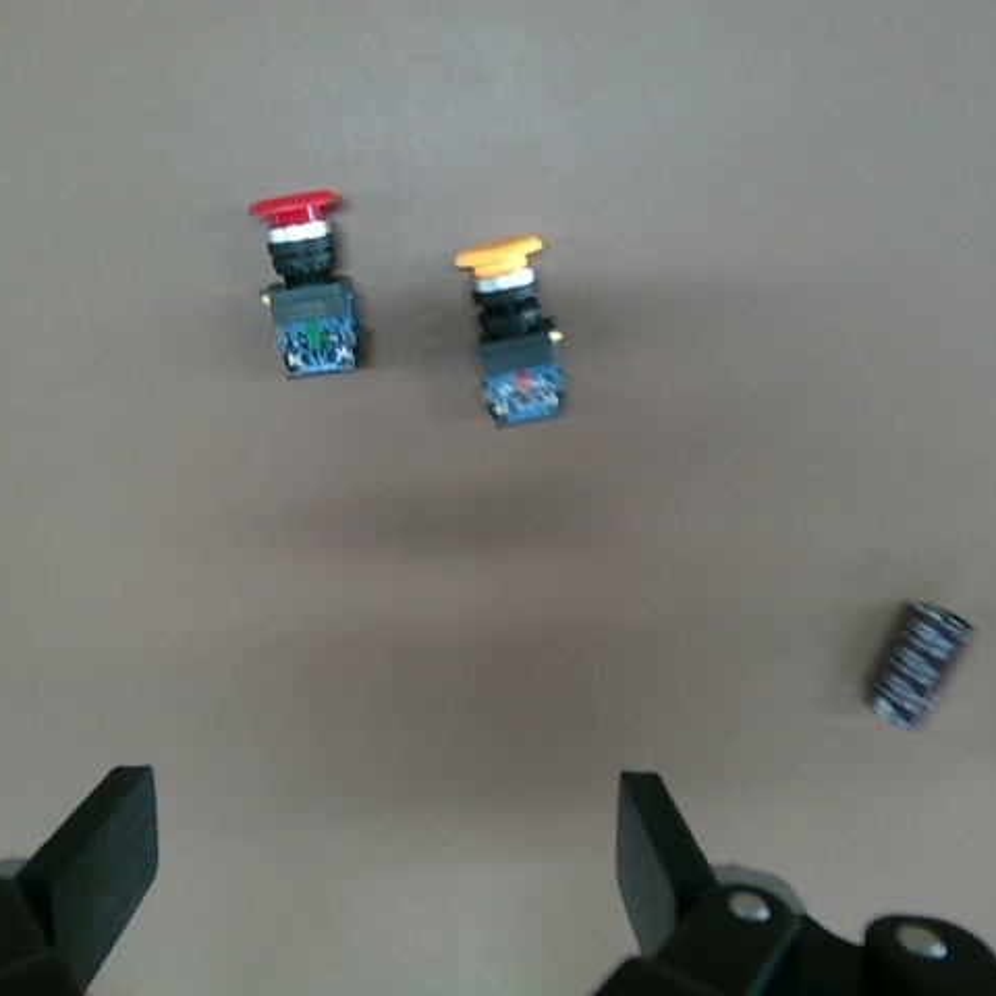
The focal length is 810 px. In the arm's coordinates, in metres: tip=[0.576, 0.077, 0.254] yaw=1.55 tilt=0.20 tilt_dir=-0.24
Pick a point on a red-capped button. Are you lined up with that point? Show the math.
Red-capped button: pixel (291, 208)
Where the gripper would land: (442, 464)
Gap right in the image ≈ -0.062 m
Gap up in the image ≈ 0.122 m
Image right, in the arm's axes = (cos(yaw), sin(yaw)) = (cos(1.55), sin(1.55)) = (0.021, 1.000)
Image up, in the arm's axes = (-sin(yaw), cos(yaw)) = (-1.000, 0.021)
Move = gap right × image right + gap up × image up = -0.062 × (0.021, 1.000) + 0.122 × (-1.000, 0.021) = (-0.123, -0.059) m
New position = tip + move = (0.576, 0.077) + (-0.123, -0.059) = (0.453, 0.018) m
Length of the move = √((-0.123)² + (-0.059)²) = 0.136 m
Lined up (within 0.02 m)? 0.136 ≥ 0.02, so no
